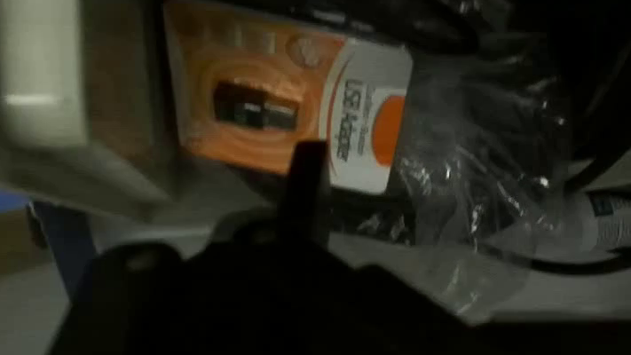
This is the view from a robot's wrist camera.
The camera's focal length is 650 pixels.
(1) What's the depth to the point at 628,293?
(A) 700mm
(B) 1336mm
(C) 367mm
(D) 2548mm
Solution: C
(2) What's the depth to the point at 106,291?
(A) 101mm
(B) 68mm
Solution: A
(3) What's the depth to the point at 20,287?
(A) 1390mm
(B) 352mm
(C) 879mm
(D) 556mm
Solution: B
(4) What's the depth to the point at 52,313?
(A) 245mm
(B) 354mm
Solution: B
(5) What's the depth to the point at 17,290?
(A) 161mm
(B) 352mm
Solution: B
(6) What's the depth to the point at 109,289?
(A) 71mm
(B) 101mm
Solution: B
